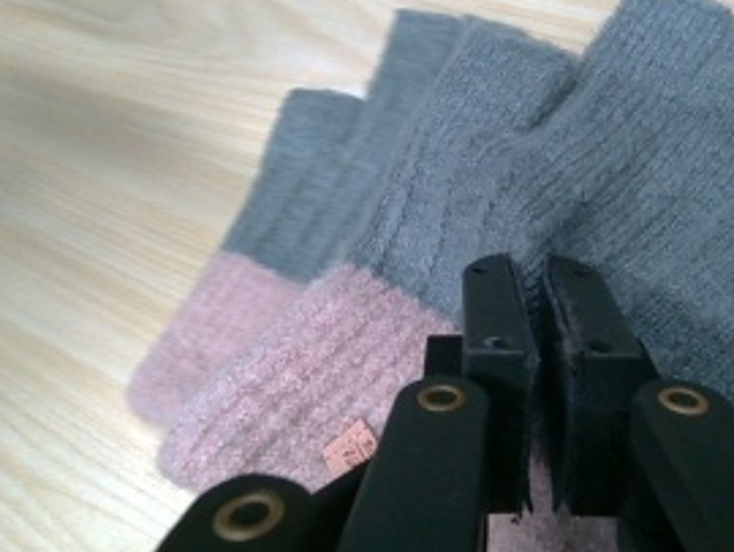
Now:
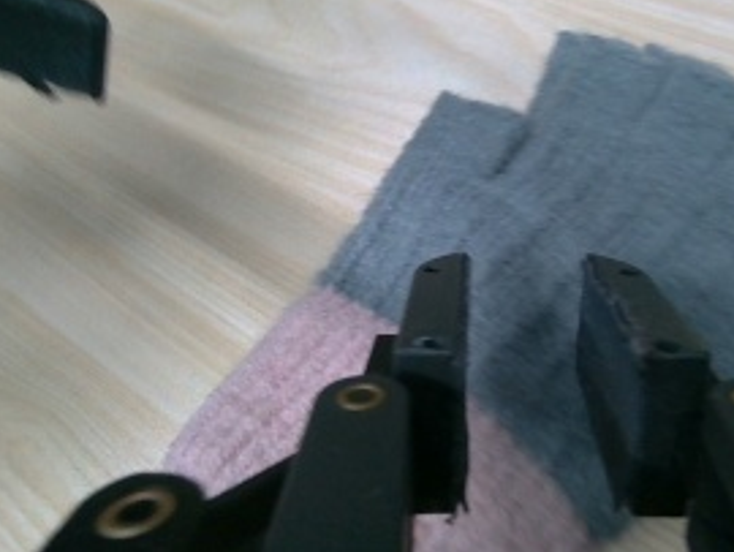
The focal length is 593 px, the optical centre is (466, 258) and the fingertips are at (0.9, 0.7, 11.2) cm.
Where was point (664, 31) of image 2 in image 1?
[484, 7]
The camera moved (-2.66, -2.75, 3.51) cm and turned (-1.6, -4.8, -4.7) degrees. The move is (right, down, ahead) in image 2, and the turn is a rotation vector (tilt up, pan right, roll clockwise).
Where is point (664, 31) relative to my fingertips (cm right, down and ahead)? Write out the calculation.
Same point in image 1: (484, 7)
Lens distortion: small
With the camera's turn undone = (484, 7) rotated by (1.6, 4.8, 4.7) degrees = (556, -10)
Parallax in x = 556 − 664 = -108 px
Pixels from centre = 556 − 466 = 90 px
Depth = (focal length × move right − pixels from centre × move ahead) / parallax = (593 × (-2.66) − 90 × 3.51) / (-108) = (-1577.38 − 315.9) / (-108) = -1893.28 / (-108) = 17.5 cm
Right of the camera = (x − centre x) × depth / focal length = (664 − 466) × 17.5 / 593 = 5.8 cm
Down from the camera = (y − centre y) × depth / focal length = (31 − 258) × 17.5 / 593 = -6.7 cm
From the fingertips = (right, down, depth) − fingertips = (5.8, -6.7, 17.5) − (0.9, 0.7, 11.2) = (4.9, -7.4, 6.3) cm
Between the fingers? no
